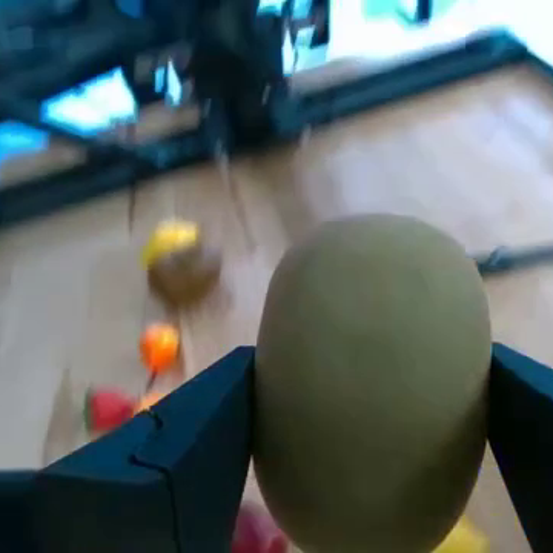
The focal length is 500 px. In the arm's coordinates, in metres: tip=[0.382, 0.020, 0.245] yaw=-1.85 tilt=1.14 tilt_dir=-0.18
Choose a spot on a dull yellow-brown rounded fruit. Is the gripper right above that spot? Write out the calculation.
Dull yellow-brown rounded fruit: at (374, 344)
Going straight down, the gripper lands at: (376, 361)
Offset right in the image ≈ 0.002 m
Offset up in the image ≈ -0.012 m, after correcting for the viewing angle (in raw pixels, the point is above the landing spot)
Image right, in the arm's axes = (cos(yaw), sin(yaw)) = (cos(-1.85), sin(-1.85)) = (-0.276, -0.961)
Image up, in the arm's axes = (-sin(yaw), cos(yaw)) = (0.961, -0.276)
Move = offset right × image right + offset up × image up = 0.002 × (-0.276, -0.961) + (-0.012) × (0.961, -0.276) = (-0.012, 0.001) m
Goal = tip + move = (0.382, 0.020) + (-0.012, 0.001) = (0.370, 0.021) m
Distance to move = √((-0.012)² + 0.001²) = 0.012 m
Lined up (within 0.02 m)? 0.012 < 0.02, so yes
